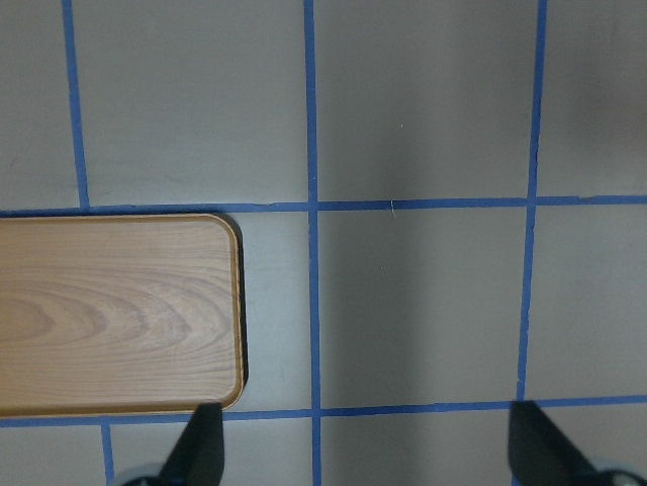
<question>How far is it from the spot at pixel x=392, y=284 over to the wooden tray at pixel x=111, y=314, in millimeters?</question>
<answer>approx. 314 millimeters</answer>
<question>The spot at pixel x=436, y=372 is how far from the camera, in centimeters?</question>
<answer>approx. 54.7 centimeters</answer>
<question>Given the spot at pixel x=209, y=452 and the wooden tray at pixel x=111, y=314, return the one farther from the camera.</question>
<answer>the wooden tray at pixel x=111, y=314</answer>
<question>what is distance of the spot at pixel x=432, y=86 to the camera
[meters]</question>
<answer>approx. 0.497 meters</answer>
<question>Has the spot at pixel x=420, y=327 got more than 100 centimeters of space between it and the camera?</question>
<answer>nope</answer>
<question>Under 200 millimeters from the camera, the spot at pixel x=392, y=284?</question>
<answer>nope</answer>
